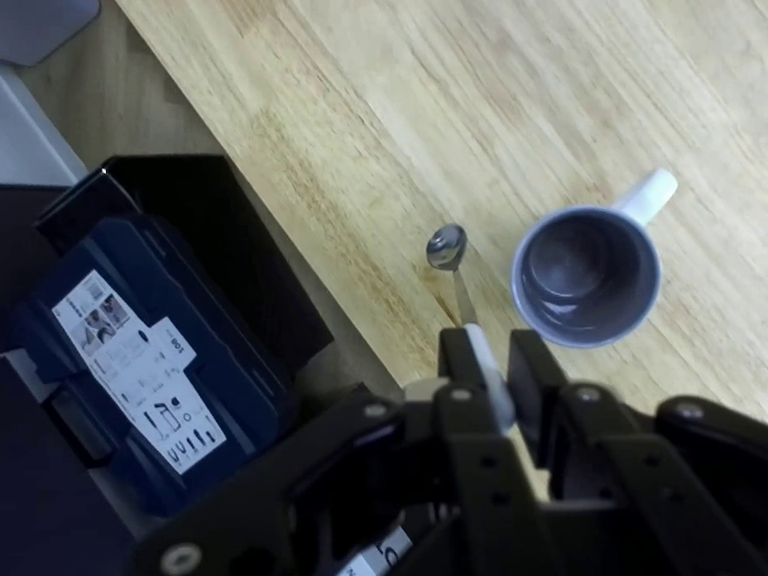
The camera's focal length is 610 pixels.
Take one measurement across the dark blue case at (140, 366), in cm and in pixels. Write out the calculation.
True size ≈ 26.0 cm
Endpoints: (84, 410), (226, 302)
Size in the image = √((226 - 84)² + (410 - 302)²) = 178 px
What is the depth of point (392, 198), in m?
0.499
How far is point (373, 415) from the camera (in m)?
0.118
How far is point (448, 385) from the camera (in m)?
0.132
